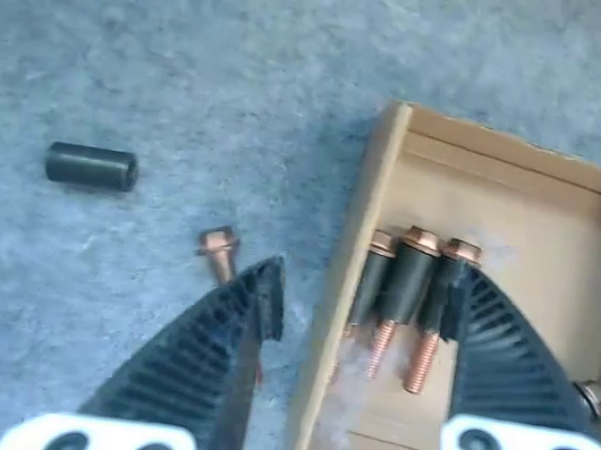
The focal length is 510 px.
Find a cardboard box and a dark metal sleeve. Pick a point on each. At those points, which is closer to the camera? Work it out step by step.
Cardboard box: at (585, 231), depth ≈ 25.9 cm
Dark metal sleeve: at (70, 163), depth ≈ 22.3 cm
Comparison: 22.3 < 25.9
Answer: dark metal sleeve
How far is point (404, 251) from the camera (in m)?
0.23
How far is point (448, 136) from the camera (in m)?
0.24
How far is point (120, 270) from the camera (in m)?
0.24
